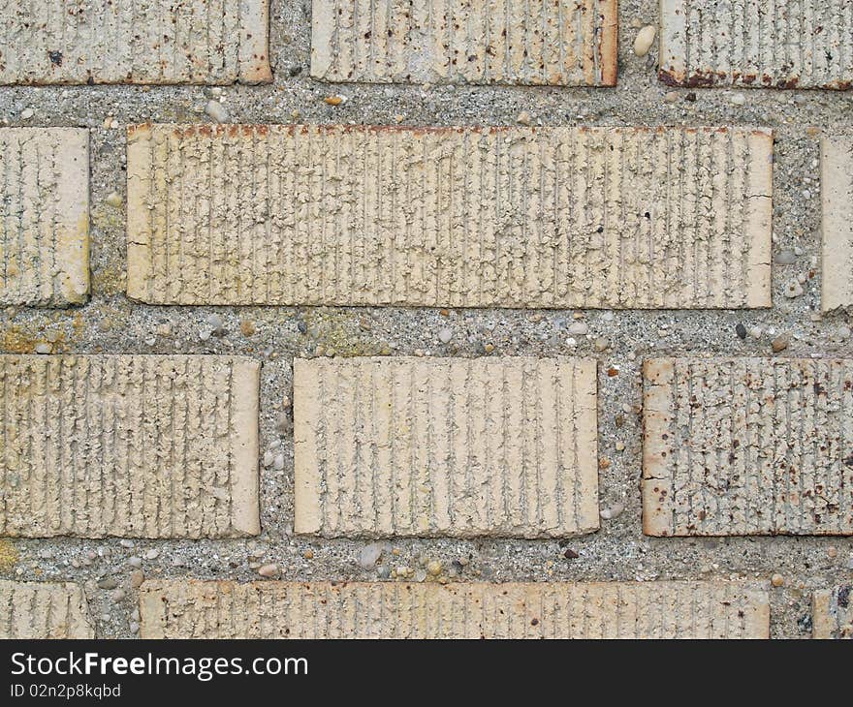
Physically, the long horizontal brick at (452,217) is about 202mm in length.
